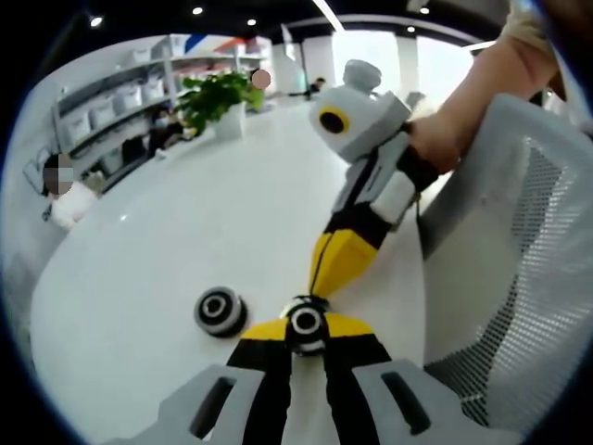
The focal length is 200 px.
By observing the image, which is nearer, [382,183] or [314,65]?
[382,183]

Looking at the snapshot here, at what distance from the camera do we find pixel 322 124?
15.4 cm

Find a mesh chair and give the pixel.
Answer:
[518,233]

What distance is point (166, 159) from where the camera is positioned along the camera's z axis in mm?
687

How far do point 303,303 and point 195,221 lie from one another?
218 millimetres

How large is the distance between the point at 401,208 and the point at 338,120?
86 millimetres

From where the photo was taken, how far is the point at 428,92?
3215 mm

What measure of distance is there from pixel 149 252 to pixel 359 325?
287 mm

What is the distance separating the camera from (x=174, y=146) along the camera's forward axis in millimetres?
915

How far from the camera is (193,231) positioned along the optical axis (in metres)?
0.246

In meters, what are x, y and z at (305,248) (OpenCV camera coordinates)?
(0.003, 0.022, 0.199)

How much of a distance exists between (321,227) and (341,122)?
4.58 inches

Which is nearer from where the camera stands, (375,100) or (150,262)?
(375,100)

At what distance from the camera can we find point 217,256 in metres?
0.204

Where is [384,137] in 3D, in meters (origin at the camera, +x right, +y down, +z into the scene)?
(0.065, -0.071, 0.135)

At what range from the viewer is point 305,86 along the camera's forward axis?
1.686 metres

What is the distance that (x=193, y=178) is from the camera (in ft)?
1.350

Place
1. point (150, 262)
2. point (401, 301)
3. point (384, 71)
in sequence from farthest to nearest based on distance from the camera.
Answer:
point (384, 71), point (150, 262), point (401, 301)
